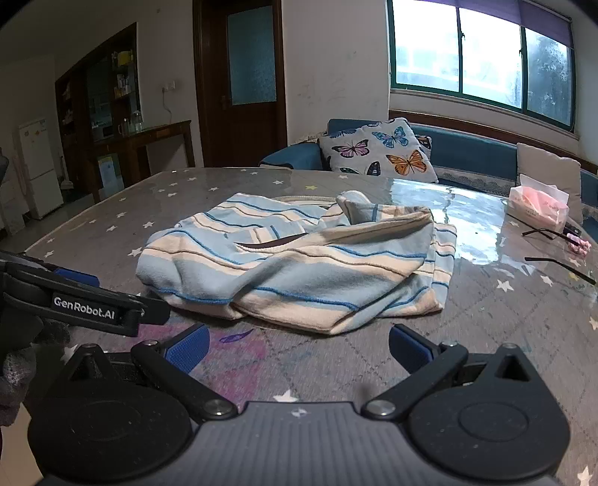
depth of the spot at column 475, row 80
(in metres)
1.818 m.

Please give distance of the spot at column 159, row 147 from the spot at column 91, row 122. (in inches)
80.3 in.

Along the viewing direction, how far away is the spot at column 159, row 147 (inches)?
98.9 in.

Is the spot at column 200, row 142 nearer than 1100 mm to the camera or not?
No.

